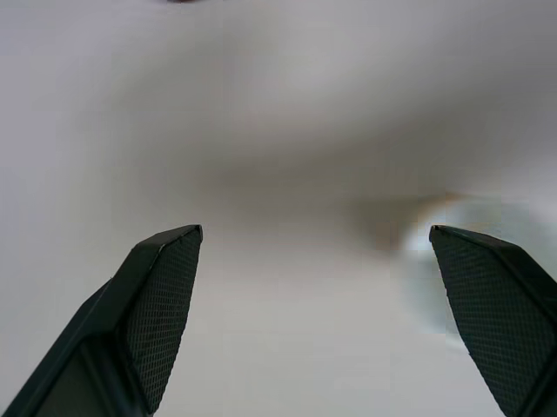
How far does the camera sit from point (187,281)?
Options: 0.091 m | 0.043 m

0.091 m

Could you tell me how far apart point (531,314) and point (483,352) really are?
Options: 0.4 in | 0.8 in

0.8 in

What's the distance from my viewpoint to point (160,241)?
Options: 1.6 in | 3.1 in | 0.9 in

3.1 in

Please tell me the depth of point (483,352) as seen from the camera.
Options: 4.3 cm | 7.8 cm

7.8 cm

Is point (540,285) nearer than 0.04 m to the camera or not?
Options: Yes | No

No

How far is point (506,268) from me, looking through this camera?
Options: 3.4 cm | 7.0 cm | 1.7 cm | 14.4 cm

7.0 cm

